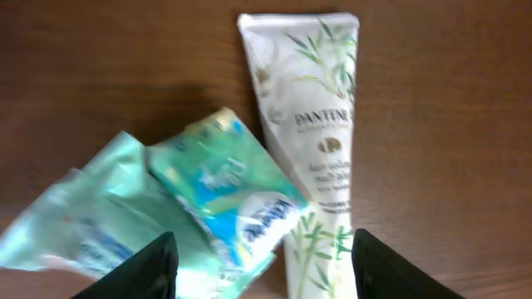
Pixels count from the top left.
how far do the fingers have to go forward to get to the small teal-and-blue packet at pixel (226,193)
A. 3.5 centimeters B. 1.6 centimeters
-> A
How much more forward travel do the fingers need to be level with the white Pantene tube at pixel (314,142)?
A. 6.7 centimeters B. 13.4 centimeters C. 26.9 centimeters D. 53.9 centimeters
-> A
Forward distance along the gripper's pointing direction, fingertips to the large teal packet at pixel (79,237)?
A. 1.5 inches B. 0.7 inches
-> B
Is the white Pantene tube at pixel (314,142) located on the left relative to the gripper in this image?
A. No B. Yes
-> A
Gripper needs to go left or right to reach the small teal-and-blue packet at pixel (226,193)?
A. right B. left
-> B
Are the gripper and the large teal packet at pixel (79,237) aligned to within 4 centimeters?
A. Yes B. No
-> B
